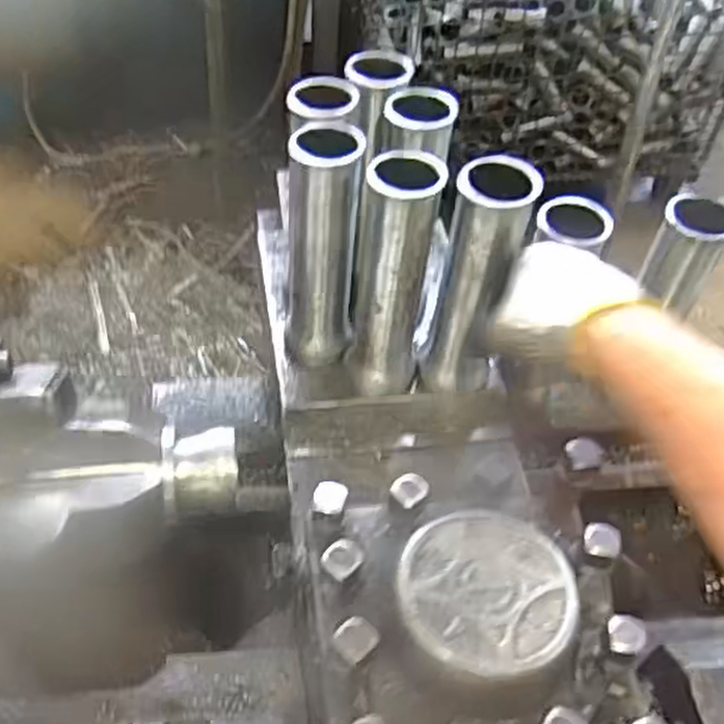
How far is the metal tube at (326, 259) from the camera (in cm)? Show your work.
Endpoints: (324, 122), (324, 366)
True size ~ 18.9 cm
Size in the image = 366 - 122 = 244 px
Focal length ~ 790 px
Distance from the camera = focal length * true size / size in the image = 790 * 18.9 / 244 = 61.2 cm
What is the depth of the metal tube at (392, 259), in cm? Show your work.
Endpoints: (410, 151), (368, 395)
True size ~ 18.6 cm
Size in the image = sqrt((410 - 368)**2 + (395 - 151)**2) = 248 px
Distance from the camera = focal length * true size / size in the image = 790 * 18.6 / 248 = 59.3 cm
